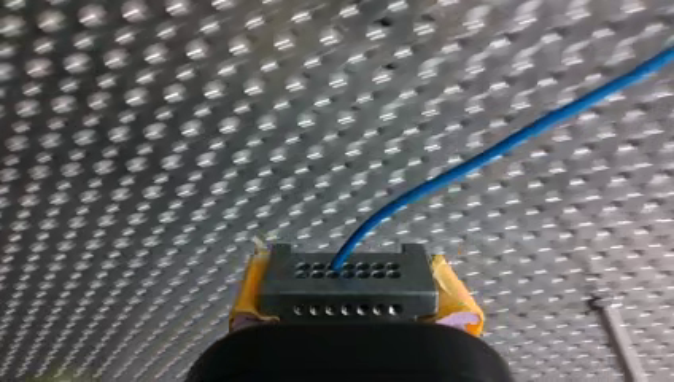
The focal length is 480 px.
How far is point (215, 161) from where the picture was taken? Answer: 25.6 centimetres
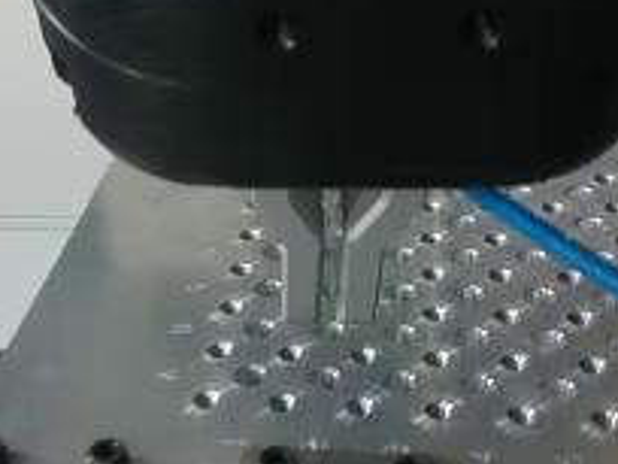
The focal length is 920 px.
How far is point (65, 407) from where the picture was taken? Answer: 23.9 centimetres
